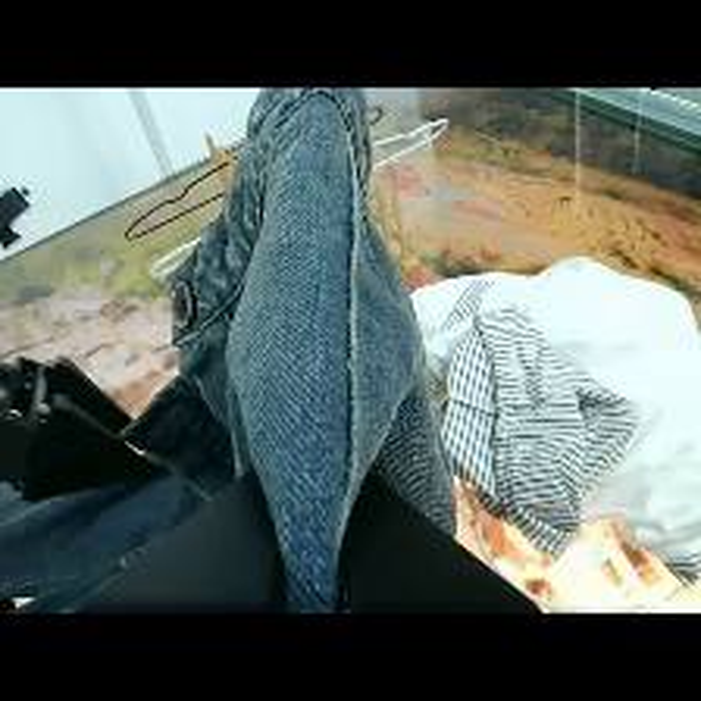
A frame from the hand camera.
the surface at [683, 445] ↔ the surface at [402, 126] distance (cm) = 65
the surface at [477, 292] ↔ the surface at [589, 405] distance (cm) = 20
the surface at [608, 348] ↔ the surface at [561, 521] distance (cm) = 17
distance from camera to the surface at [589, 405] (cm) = 59
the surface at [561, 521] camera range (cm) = 55
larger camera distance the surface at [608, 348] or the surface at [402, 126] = surface at [402, 126]
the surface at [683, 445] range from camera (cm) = 57
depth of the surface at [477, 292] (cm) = 75
